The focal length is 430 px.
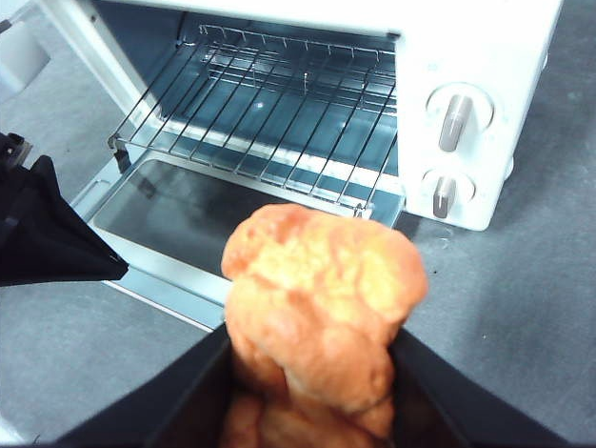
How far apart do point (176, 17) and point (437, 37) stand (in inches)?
12.73

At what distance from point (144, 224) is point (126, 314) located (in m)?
0.10

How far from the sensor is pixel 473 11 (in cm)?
20.0

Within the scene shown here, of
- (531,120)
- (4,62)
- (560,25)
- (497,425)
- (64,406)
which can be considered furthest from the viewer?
(560,25)

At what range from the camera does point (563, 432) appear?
11.09 inches

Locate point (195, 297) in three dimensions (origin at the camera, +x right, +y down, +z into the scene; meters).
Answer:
(-0.093, 0.068, 0.394)

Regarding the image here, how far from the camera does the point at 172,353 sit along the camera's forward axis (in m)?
0.37

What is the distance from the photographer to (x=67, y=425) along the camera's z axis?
35.9cm

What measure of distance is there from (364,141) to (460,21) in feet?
0.72

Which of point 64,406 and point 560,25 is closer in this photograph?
point 64,406

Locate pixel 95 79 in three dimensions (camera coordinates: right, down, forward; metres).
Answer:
(-0.282, -0.201, 0.608)

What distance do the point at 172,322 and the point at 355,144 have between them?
24.0cm

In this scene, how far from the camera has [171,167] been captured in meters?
0.49

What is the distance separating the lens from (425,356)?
0.09 metres

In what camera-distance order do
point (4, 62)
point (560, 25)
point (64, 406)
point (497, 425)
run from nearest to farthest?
1. point (497, 425)
2. point (4, 62)
3. point (64, 406)
4. point (560, 25)

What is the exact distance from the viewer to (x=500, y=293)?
337mm

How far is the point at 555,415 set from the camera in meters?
0.29

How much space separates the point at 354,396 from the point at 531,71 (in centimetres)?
18.5

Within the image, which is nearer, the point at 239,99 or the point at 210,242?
the point at 210,242

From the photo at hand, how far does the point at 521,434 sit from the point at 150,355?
1.174 ft

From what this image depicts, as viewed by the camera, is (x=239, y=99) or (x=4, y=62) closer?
(x=4, y=62)

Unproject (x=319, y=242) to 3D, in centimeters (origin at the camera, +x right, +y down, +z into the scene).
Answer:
(0.5, 0.5, 10.5)

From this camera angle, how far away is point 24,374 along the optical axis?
393mm
